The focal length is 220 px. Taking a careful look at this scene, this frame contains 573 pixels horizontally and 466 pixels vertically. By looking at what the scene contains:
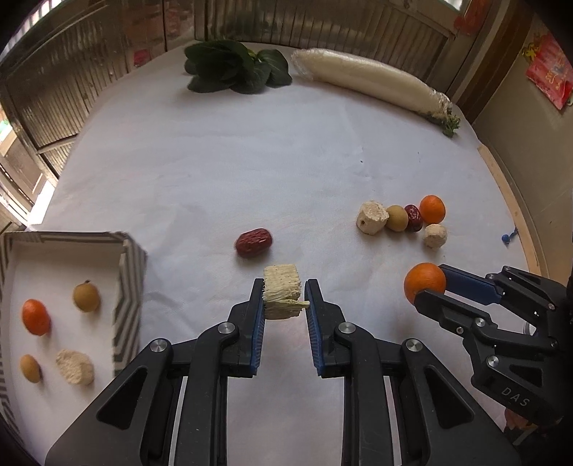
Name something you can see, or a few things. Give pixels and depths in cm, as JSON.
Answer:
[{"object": "pale chunk", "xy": [280, 296], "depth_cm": 10.3}, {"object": "tray", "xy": [131, 275], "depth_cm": 12.5}]

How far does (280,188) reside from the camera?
0.201 m

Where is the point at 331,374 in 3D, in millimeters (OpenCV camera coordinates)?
(16, 51, 67)

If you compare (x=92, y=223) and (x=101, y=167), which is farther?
(x=101, y=167)

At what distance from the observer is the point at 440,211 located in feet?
0.638

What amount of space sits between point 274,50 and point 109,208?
1.078 feet

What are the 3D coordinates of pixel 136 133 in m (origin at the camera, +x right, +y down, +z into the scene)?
(-0.188, -0.126, 0.214)

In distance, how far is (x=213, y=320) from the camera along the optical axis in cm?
14.2

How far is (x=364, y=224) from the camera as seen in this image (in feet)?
0.608

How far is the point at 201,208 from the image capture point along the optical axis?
0.591 ft

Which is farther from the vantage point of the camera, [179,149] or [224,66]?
[224,66]

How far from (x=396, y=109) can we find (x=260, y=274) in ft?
1.201

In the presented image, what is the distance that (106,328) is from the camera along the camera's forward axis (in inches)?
4.69

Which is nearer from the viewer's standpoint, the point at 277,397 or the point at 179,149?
the point at 277,397

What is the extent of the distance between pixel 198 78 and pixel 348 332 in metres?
0.380

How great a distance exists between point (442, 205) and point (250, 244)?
0.656ft

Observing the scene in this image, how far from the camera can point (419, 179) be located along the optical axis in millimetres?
241

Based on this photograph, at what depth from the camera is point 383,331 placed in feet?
0.508
